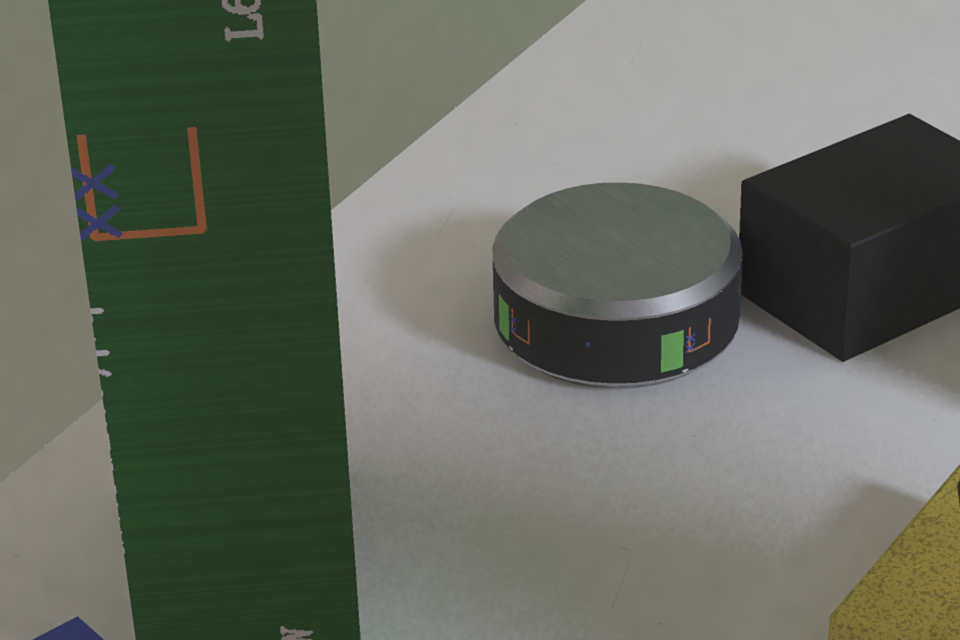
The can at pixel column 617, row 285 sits 79.0 cm from the camera.
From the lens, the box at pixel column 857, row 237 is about 78.8 cm away.
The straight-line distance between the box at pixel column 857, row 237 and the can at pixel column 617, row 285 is 8.0 cm.
